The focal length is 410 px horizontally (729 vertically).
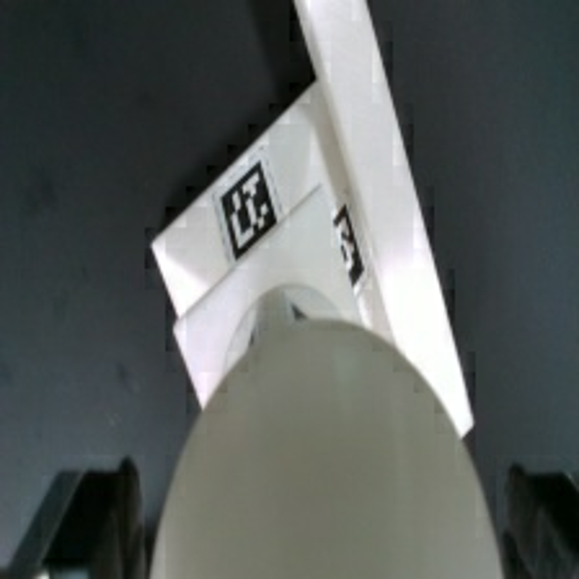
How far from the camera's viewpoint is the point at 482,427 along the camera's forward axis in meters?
0.218

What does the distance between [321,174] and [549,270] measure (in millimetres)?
124

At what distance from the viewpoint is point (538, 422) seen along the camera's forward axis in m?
0.220

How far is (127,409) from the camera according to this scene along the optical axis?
20.2 cm

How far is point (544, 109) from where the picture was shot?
19.8cm

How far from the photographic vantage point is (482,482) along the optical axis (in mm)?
222

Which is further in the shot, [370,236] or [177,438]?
[177,438]

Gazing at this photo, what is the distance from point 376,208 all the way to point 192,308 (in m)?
0.077

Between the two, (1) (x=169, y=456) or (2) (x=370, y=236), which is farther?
(1) (x=169, y=456)

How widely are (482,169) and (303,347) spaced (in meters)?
0.158

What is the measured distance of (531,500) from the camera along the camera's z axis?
3.01 inches

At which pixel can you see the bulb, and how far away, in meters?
[324, 427], 0.071 meters

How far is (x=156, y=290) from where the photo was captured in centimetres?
19.6

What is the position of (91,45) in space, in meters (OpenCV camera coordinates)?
(-0.089, -0.059, 0.180)

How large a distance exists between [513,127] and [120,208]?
188 millimetres

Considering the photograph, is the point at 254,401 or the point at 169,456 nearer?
the point at 254,401

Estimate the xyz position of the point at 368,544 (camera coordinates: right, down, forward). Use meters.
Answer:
(0.012, 0.024, 0.068)

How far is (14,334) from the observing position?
19.4 cm
